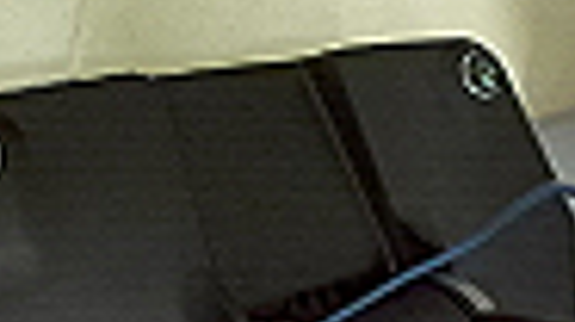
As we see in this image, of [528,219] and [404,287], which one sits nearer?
[404,287]

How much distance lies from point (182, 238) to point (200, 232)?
0.054 feet

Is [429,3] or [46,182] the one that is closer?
[46,182]

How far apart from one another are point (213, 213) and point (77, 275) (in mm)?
133

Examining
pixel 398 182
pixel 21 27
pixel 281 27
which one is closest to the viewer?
pixel 398 182

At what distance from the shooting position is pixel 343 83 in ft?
1.908

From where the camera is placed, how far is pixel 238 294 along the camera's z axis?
490 mm

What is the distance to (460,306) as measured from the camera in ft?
1.456

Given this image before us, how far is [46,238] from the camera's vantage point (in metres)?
0.426

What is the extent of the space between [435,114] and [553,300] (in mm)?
224

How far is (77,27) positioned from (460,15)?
0.708m

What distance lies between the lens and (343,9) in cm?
97.2

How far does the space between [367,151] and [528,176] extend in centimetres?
20.4

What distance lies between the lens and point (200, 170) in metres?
0.520

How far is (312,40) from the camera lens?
36.73 inches

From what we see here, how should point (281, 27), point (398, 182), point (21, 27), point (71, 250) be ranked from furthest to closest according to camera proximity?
point (281, 27) → point (21, 27) → point (398, 182) → point (71, 250)

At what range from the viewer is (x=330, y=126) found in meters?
0.597

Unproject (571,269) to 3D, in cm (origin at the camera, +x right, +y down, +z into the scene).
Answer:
(30.2, 11.5, 63.7)

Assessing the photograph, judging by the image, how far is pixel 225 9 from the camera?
2.863ft

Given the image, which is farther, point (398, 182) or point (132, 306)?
point (398, 182)

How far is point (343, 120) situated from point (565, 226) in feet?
0.917

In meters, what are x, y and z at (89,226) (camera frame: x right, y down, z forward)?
(-0.159, 0.052, 0.440)

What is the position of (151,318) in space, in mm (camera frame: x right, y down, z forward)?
(-106, 123, 434)
